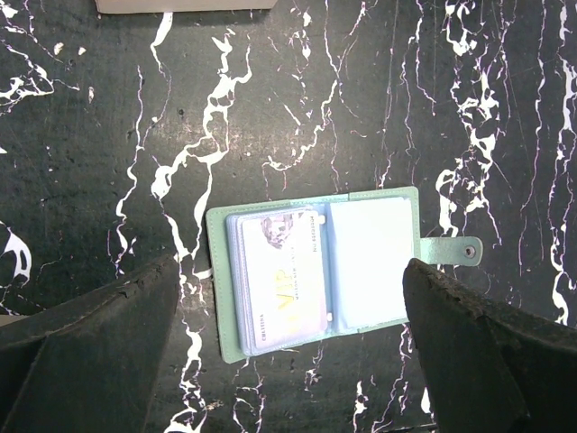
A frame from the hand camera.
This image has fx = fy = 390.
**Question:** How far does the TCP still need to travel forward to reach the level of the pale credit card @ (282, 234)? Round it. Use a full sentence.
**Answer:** Looking down the gripper's axis, the fingertips are behind the pale credit card @ (282, 234) by 7 cm.

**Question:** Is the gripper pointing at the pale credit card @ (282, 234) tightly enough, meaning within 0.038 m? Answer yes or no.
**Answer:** no

